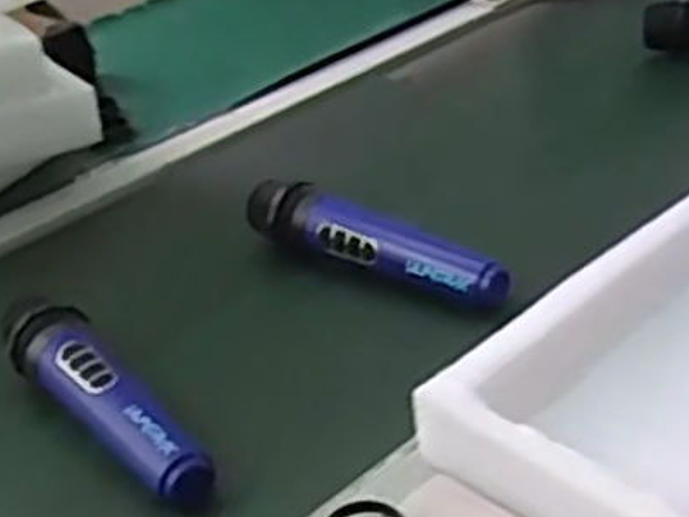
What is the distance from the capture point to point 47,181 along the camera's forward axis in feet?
2.980

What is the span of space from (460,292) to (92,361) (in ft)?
0.721

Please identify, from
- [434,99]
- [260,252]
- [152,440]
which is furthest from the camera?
[434,99]

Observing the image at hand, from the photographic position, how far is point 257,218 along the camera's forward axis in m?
0.774

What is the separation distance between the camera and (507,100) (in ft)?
3.422

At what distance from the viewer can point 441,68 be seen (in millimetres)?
1029

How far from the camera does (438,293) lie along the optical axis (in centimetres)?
68.1

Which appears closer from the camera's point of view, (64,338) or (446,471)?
(446,471)

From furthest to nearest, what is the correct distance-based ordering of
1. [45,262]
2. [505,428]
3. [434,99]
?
[434,99]
[45,262]
[505,428]

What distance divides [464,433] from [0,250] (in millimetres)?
470

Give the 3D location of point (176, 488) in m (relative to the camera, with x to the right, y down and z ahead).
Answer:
(-0.084, 0.115, 0.559)

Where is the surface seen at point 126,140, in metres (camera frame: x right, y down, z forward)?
(-0.193, -0.105, 0.992)

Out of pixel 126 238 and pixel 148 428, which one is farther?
pixel 126 238

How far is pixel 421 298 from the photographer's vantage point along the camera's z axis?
0.702 m

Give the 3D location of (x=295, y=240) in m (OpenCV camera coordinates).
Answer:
(-0.033, -0.012, 0.752)

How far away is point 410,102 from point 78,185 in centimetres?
32.3

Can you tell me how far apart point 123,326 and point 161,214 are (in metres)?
0.095

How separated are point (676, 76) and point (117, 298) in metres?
0.532

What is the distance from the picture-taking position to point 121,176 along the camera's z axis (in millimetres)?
901

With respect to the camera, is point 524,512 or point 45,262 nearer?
point 524,512

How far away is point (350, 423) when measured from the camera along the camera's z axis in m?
0.816

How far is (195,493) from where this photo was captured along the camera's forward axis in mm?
559
